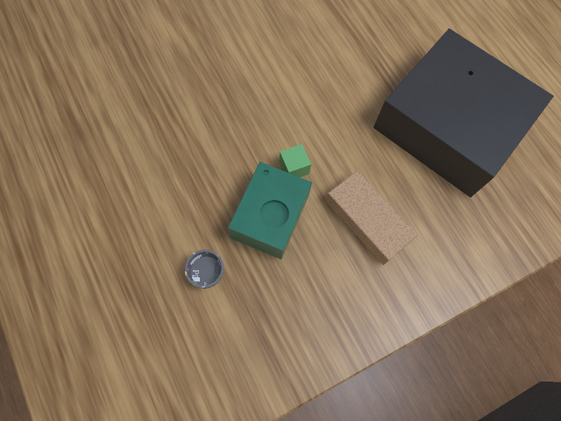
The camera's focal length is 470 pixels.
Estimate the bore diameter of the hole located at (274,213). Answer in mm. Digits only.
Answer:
28
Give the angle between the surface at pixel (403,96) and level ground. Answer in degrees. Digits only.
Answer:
0
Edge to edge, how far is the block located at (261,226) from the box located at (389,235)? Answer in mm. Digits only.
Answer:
18
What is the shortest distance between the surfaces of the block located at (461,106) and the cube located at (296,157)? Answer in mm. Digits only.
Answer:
88
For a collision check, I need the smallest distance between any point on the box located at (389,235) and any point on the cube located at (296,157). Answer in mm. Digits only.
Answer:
34
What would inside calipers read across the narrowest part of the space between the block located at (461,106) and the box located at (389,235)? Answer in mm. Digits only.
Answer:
64
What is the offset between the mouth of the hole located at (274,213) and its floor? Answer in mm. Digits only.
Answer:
6
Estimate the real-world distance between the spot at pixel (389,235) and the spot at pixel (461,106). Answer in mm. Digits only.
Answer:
150
